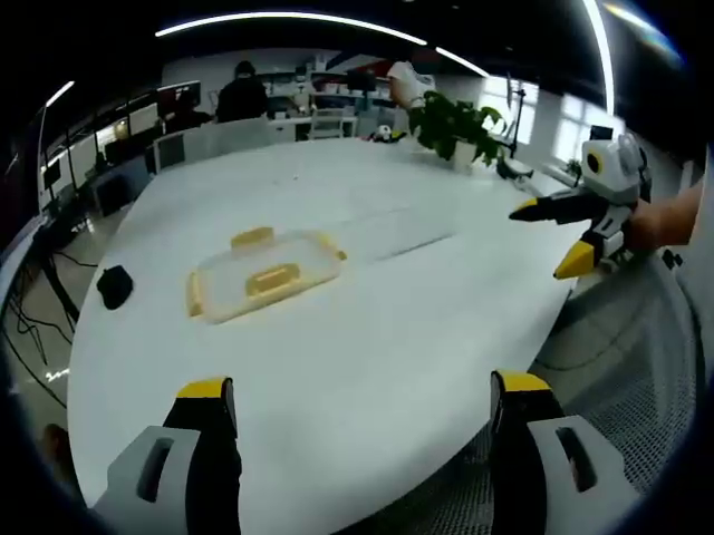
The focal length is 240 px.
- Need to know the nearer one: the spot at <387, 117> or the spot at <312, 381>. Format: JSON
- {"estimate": "spot at <312, 381>"}
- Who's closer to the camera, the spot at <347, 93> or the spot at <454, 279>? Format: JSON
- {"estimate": "spot at <454, 279>"}
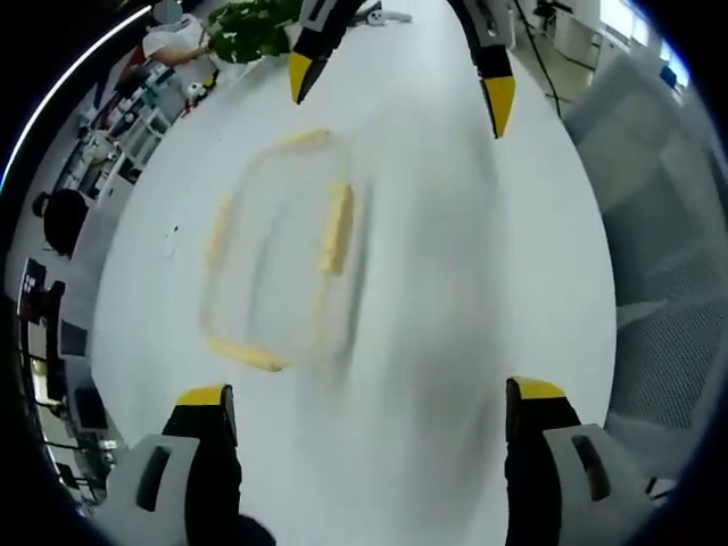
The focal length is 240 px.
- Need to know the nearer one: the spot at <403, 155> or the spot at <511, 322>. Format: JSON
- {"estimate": "spot at <511, 322>"}
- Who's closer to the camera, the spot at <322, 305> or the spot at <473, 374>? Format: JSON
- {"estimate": "spot at <473, 374>"}
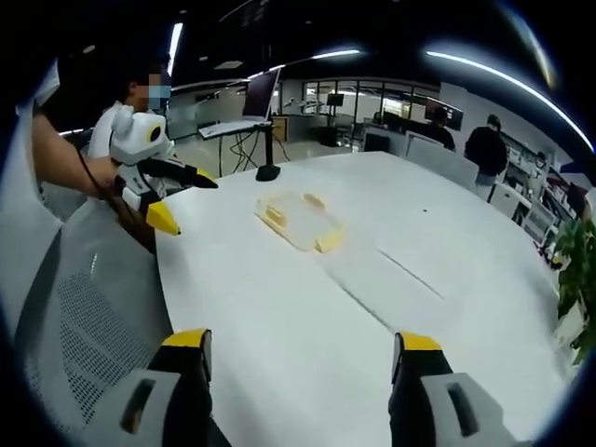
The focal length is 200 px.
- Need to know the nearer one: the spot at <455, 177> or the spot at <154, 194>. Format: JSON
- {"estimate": "spot at <154, 194>"}
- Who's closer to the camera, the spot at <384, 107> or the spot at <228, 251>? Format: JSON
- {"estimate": "spot at <228, 251>"}
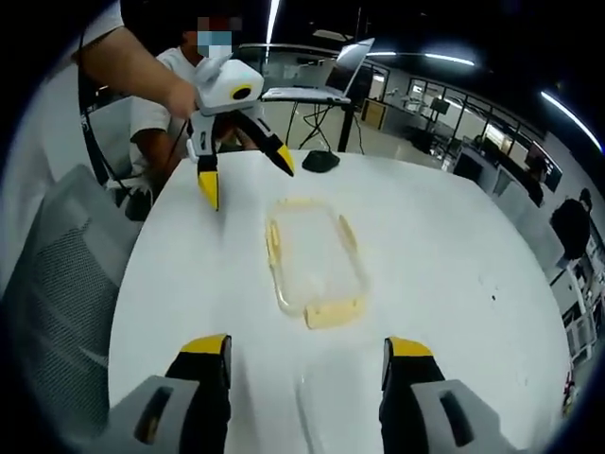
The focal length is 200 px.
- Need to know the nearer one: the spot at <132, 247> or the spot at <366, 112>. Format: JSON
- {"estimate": "spot at <132, 247>"}
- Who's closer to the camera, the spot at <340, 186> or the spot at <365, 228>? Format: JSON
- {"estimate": "spot at <365, 228>"}
